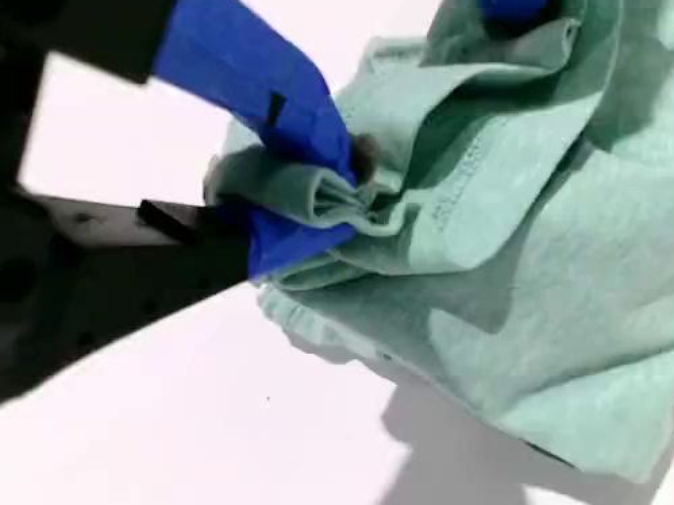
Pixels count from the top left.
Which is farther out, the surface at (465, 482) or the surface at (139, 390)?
The surface at (139, 390).

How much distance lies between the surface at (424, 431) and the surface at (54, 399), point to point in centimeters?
19.0 cm.

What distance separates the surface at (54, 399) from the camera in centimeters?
28.1 cm.

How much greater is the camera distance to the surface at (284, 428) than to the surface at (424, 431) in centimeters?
3.3 cm.

